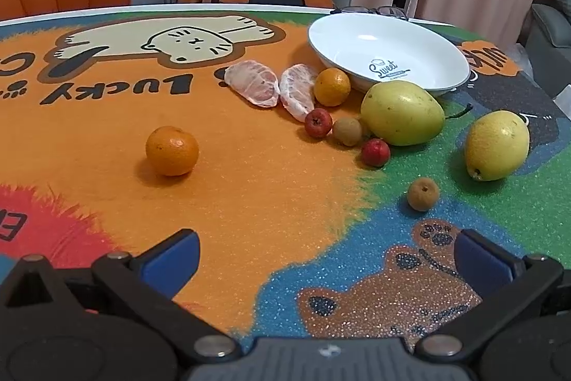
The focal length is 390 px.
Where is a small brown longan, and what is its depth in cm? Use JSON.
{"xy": [422, 194], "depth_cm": 29.9}
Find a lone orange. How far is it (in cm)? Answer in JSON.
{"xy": [172, 150], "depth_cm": 27.9}
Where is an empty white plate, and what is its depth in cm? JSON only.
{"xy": [387, 55], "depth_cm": 51.5}
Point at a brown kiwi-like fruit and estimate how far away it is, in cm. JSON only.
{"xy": [347, 131], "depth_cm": 35.3}
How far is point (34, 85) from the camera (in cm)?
36.2
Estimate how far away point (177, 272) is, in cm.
11.5
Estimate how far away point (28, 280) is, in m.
0.070
